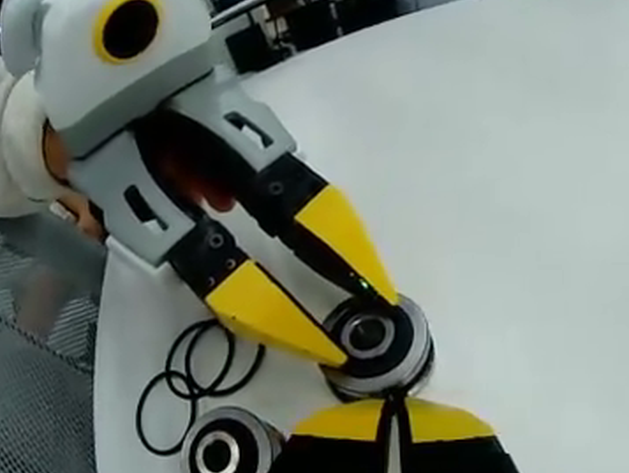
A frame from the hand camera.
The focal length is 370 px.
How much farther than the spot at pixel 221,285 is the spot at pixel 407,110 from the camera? about 151 mm
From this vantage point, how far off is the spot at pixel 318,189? about 132 mm
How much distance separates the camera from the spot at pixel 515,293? about 129 mm
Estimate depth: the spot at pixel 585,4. about 362 mm
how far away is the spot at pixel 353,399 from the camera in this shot about 119 mm
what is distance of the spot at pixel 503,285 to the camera about 134 mm
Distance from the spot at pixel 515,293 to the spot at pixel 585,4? about 537 mm
